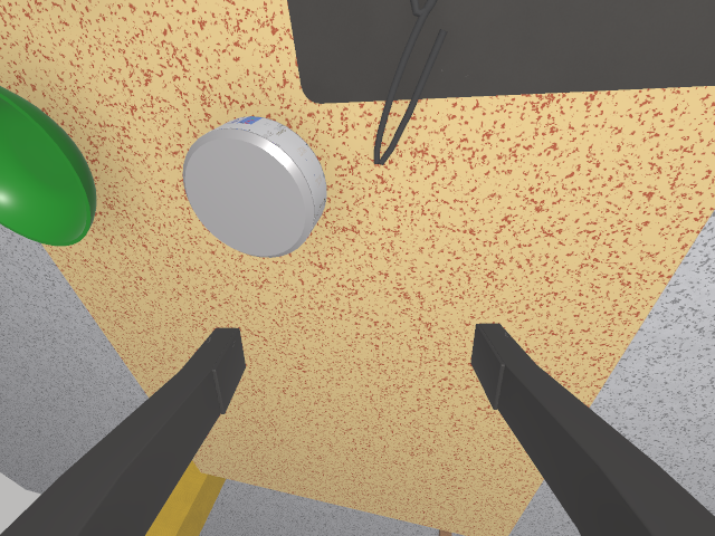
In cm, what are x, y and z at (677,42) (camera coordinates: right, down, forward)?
(14.0, -9.8, 15.1)

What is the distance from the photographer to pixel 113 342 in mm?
412

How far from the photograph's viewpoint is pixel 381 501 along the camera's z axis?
522 mm

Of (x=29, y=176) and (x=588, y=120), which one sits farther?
(x=29, y=176)

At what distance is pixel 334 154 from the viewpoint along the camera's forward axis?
8.47 inches

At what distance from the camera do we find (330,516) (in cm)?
241.0

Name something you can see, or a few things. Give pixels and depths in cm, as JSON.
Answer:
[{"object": "can", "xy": [255, 185], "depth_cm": 20.0}, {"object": "bowl", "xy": [41, 176], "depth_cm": 27.4}]

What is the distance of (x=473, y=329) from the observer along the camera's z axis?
0.908 ft

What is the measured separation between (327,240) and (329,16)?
0.441ft

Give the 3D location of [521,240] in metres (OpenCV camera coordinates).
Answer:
(0.105, -0.018, 0.222)

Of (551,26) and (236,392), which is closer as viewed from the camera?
(551,26)

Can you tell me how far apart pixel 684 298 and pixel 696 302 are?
3.1cm

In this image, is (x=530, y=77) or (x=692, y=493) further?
(x=692, y=493)

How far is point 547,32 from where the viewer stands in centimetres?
15.8

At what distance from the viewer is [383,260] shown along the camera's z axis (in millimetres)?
255

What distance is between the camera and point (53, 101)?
236 millimetres

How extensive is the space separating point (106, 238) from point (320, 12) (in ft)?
0.865

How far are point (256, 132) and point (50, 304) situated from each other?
191.0 centimetres
